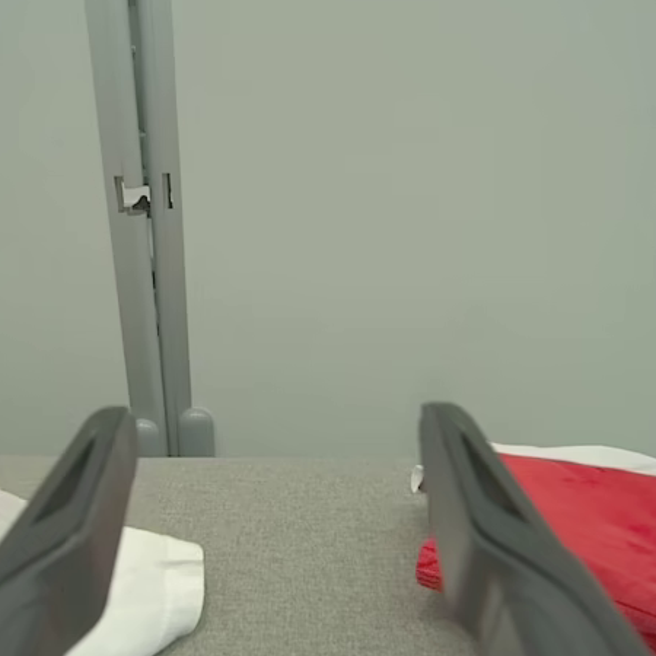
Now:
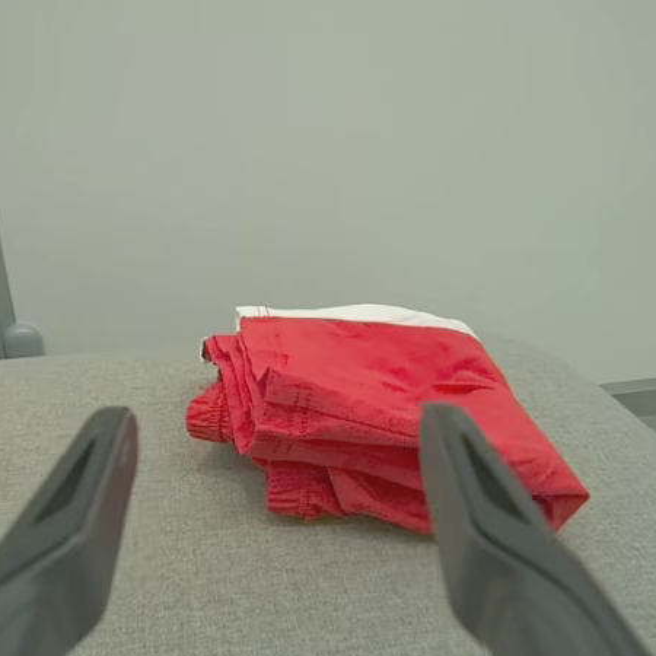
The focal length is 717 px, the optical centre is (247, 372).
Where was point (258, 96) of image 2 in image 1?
[451, 203]
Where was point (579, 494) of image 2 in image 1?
out of view
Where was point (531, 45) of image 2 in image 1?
out of view
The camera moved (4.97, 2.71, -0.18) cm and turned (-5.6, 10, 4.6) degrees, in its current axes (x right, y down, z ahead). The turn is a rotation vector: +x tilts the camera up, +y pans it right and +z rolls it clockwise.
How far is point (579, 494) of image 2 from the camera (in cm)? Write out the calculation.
Match in image 1: out of view, so can't triangulate
Estimated depth: about 27.3 cm
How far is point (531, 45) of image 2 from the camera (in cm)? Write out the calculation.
Match in image 1: out of view, so can't triangulate
Estimated depth: about 72.1 cm
